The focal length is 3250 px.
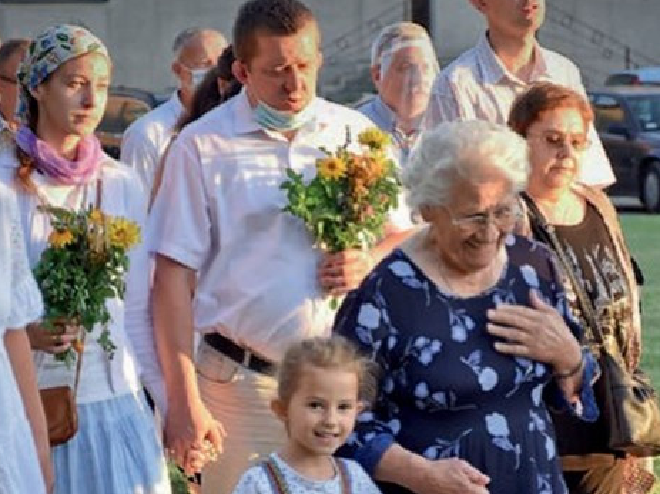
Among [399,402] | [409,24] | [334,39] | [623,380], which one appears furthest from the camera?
[334,39]

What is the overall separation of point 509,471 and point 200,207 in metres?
2.13

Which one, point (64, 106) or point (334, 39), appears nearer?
point (64, 106)

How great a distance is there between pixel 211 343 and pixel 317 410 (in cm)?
225

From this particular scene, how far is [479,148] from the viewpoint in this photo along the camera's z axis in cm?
871

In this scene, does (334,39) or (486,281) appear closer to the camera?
(486,281)

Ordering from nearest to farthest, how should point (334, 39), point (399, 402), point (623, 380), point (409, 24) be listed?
point (399, 402)
point (623, 380)
point (409, 24)
point (334, 39)

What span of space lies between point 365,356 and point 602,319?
2282 millimetres

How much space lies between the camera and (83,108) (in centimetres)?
1033

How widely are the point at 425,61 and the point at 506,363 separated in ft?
25.5

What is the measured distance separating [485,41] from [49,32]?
2431 mm

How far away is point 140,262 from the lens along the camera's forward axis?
10664 mm

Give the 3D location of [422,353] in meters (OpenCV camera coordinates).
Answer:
(0.24, 0.28, 8.56)

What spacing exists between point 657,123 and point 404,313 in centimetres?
4220

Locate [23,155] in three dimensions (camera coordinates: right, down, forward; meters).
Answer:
(-0.96, -0.29, 10.24)

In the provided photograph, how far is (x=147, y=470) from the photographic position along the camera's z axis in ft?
33.6

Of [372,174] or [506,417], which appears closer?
[506,417]

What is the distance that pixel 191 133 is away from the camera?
1063 cm

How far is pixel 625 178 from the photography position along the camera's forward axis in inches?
1978

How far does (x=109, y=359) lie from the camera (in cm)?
1017

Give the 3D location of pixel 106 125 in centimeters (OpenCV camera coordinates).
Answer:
(-311, -168, 4519)

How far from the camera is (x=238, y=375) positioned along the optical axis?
10580 millimetres

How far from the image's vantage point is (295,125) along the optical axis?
10618 millimetres
